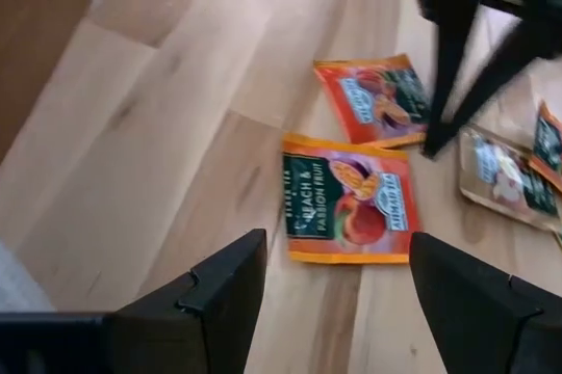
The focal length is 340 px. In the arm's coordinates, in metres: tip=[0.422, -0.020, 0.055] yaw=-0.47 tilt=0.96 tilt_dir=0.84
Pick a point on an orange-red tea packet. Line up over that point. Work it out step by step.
Orange-red tea packet: pixel (351, 212)
Where the gripper would land: (303, 286)
Offset right in the picture ≈ 0.021 m
Offset up in the picture ≈ 0.036 m
Picture right, in the arm's axes = (cos(yaw), sin(yaw)) = (cos(-0.47), sin(-0.47)) = (0.892, -0.453)
Picture up, in the arm's axes = (-sin(yaw), cos(yaw)) = (0.453, 0.892)
Move = offset right * picture right + offset up * picture up = 0.021 * (0.892, -0.453) + 0.036 * (0.453, 0.892) = (0.035, 0.023) m
New position = tip + move = (0.422, -0.020) + (0.035, 0.023) = (0.457, 0.003) m
Distance to move = sqrt(0.035^2 + 0.023^2) = 0.042 m
Lined up to begin with (within 0.02 m)? 0.042 >= 0.02, so no
